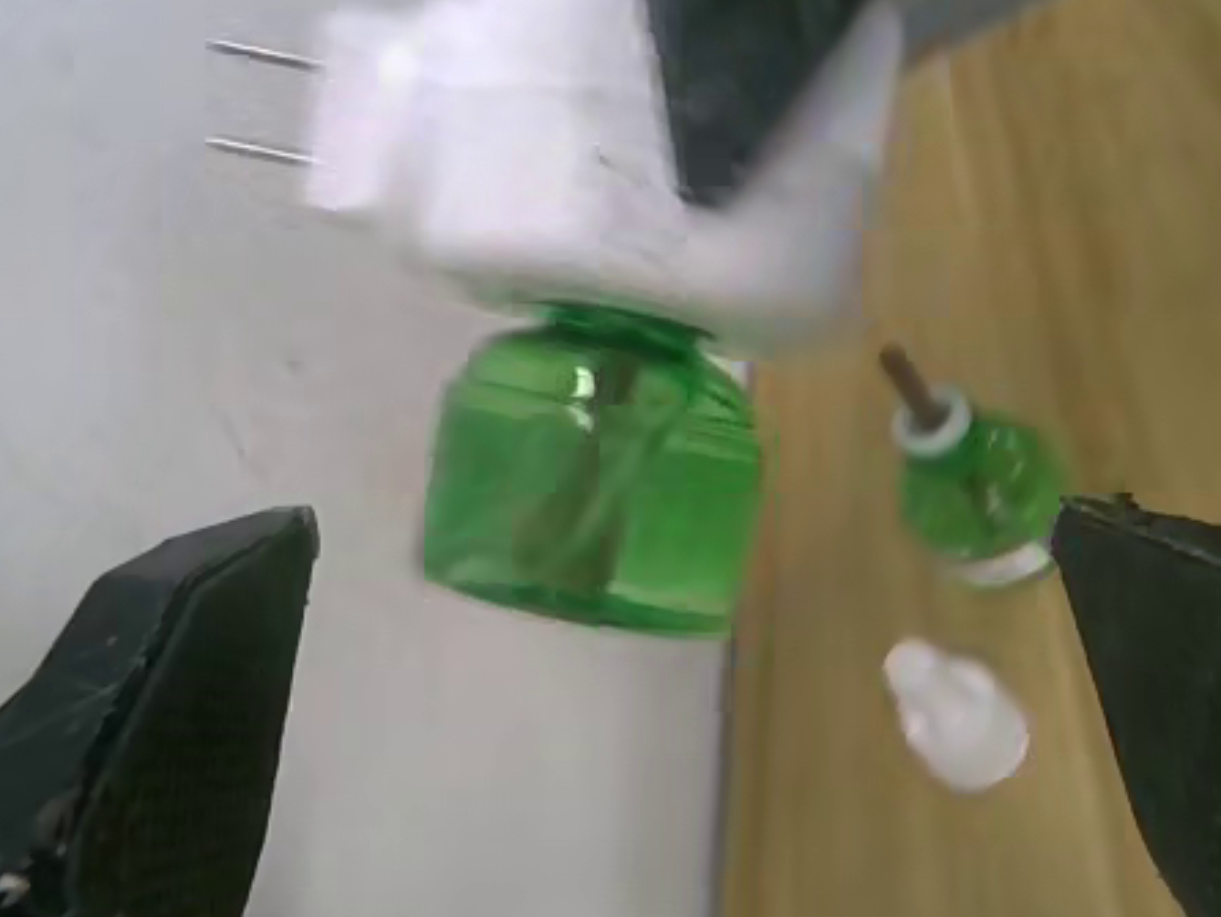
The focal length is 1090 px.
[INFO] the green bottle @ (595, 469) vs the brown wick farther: the brown wick
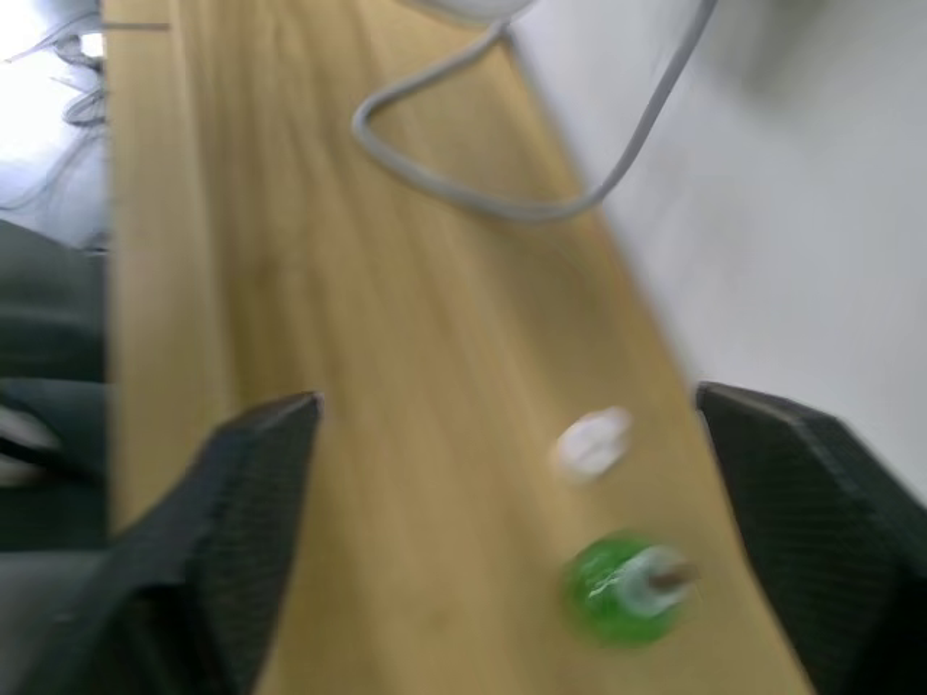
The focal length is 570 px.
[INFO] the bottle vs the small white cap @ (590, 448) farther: the small white cap
